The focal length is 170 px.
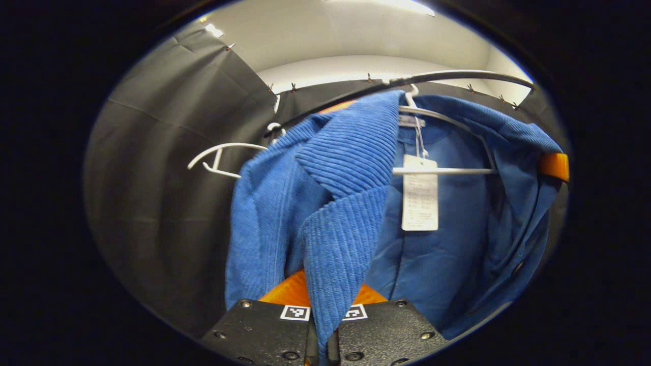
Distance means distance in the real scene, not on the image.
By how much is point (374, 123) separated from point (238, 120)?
829 millimetres

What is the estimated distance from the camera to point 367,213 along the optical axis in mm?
80

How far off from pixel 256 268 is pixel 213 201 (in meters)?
0.611

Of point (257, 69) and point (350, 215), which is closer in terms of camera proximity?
point (350, 215)

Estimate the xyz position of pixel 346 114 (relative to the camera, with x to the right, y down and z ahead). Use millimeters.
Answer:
(16, -60, 110)

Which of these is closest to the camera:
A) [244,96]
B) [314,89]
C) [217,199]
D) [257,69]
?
[217,199]

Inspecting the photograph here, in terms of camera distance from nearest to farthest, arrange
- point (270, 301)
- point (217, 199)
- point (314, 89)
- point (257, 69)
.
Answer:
point (270, 301) → point (217, 199) → point (314, 89) → point (257, 69)

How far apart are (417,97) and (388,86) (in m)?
0.055

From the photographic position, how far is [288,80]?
5.711 feet

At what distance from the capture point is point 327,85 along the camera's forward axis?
902 millimetres

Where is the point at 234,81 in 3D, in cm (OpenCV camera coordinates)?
(-48.8, -63.4, 60.0)

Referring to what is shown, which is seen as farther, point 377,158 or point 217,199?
point 217,199

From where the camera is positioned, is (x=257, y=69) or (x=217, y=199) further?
(x=257, y=69)

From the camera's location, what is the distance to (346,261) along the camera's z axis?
7.2 cm

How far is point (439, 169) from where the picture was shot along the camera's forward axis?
146mm

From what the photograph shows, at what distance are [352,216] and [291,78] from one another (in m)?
2.403

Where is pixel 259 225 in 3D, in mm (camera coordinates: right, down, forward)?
(-53, 36, 119)

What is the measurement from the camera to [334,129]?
9.8cm

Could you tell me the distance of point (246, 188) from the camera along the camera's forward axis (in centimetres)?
13.1

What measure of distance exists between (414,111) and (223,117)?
77.1 cm

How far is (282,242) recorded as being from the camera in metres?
0.115

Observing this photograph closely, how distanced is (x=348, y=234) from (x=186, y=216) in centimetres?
62.5

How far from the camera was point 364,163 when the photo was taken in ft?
0.278
